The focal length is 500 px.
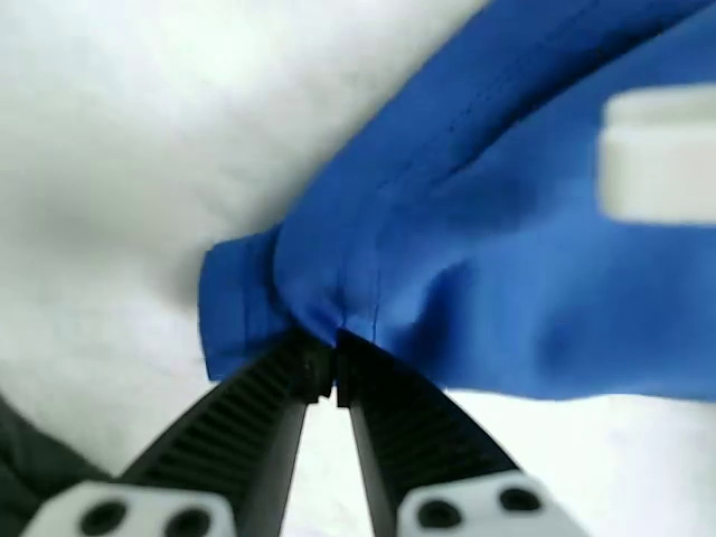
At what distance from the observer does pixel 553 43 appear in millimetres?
113

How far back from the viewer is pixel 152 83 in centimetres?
11.6

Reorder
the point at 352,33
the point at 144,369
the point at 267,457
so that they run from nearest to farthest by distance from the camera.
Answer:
the point at 267,457
the point at 352,33
the point at 144,369

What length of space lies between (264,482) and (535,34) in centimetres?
10.7

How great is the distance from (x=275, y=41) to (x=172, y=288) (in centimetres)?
7.4

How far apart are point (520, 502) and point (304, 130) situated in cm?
9.1

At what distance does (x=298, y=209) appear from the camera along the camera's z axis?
128mm

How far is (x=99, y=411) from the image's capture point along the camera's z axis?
6.68 inches

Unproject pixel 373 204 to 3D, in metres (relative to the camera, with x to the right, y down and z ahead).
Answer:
(0.004, -0.016, 0.128)

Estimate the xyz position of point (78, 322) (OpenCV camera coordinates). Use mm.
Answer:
(-83, 16, 151)

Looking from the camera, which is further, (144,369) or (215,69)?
(144,369)

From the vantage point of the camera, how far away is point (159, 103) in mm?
119

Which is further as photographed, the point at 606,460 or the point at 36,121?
the point at 606,460

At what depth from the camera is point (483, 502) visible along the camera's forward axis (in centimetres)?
7.4

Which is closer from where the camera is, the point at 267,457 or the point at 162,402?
the point at 267,457

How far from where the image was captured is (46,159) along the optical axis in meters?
0.125

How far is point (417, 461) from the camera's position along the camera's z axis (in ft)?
0.280

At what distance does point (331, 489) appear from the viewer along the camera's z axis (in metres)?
0.193

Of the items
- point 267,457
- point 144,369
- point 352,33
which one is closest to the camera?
point 267,457

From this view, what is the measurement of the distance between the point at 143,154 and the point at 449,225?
7.8 cm

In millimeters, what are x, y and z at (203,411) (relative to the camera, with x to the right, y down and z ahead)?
(-29, 27, 95)

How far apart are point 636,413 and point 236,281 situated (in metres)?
0.142
